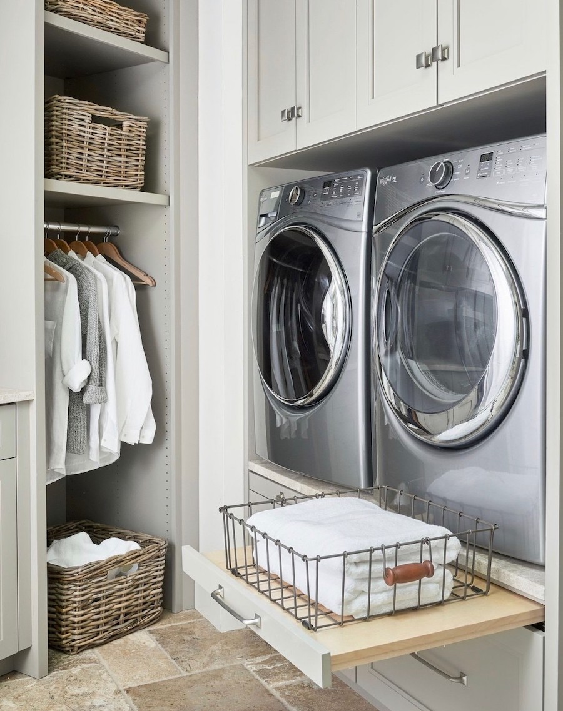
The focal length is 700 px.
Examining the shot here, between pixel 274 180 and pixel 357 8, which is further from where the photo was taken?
pixel 274 180

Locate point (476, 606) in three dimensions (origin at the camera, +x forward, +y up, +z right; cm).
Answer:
(129, -47, 36)

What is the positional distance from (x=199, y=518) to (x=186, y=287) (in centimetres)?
91

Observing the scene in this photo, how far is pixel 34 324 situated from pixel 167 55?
1.16 m

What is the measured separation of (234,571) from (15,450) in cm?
111

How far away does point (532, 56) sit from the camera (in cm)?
136

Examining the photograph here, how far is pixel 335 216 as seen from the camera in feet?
6.30

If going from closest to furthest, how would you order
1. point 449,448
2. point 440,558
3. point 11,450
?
1. point 440,558
2. point 449,448
3. point 11,450

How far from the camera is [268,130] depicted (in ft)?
7.45

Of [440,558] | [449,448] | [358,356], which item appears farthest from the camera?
[358,356]

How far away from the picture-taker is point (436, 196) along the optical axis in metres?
1.58

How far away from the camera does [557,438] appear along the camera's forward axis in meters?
1.29

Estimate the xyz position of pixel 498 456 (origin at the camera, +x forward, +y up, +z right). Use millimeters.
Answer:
(1426, -206, 443)

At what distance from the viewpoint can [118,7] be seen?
8.23 ft

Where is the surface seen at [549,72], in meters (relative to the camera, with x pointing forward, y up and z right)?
(1.30, 0.53, 0.50)

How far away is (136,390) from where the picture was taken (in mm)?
2602

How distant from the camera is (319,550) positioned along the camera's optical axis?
1.27 metres

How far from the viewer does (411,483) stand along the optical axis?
65.7 inches

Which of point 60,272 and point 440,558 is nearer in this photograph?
point 440,558

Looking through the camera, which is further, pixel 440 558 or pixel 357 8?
pixel 357 8

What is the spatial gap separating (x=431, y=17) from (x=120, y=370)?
5.31 ft

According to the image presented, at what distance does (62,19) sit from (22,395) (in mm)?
1251

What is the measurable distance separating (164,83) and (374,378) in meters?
1.56
